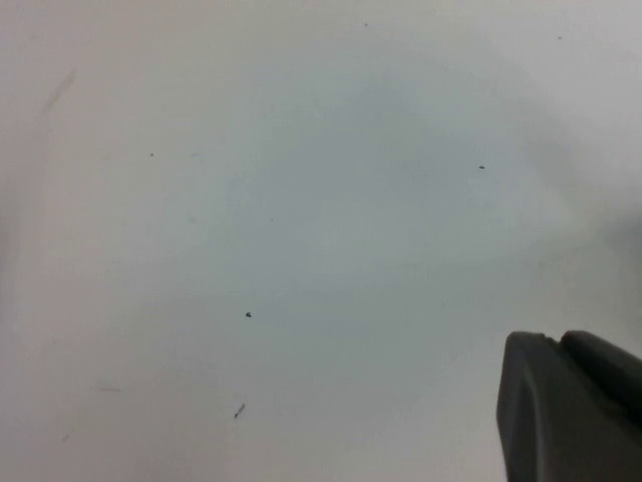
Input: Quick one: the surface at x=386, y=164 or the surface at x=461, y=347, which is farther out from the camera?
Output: the surface at x=386, y=164
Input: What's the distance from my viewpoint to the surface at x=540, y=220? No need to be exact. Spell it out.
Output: thirty-five centimetres
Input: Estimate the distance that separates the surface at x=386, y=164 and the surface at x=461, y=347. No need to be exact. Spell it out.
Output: fourteen centimetres
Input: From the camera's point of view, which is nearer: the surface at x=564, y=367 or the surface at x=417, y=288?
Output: the surface at x=564, y=367
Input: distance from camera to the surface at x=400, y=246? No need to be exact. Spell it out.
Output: thirty-five centimetres
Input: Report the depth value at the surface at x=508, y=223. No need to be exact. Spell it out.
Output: thirty-five centimetres
